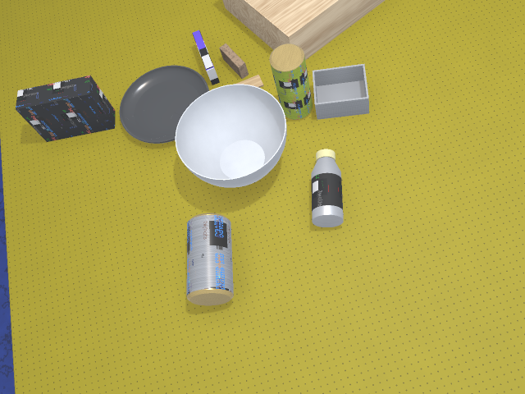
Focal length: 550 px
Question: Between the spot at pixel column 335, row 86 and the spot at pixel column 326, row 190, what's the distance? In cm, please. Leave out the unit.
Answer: 22.7

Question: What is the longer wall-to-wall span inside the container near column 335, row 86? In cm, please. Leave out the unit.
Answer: 8.0

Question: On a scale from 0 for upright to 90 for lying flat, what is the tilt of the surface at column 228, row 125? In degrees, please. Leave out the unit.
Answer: 39

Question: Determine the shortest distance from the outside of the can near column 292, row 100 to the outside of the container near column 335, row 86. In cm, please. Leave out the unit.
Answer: 0.6

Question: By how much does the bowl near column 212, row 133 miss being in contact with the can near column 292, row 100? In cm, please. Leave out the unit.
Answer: 2.1

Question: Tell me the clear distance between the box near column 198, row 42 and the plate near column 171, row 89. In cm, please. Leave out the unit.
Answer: 0.8

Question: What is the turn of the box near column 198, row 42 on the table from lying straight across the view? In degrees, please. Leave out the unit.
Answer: 71

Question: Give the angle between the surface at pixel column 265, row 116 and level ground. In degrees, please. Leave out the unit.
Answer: 60

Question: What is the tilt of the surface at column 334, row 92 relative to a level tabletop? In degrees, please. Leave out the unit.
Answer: 0

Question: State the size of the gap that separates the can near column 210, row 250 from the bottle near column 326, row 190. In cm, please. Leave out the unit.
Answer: 12.2

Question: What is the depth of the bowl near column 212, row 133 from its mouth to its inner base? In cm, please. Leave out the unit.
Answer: 8.8

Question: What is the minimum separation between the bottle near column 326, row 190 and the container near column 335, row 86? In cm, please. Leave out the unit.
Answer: 8.2

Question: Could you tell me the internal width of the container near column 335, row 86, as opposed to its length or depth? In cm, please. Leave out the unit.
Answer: 6.4

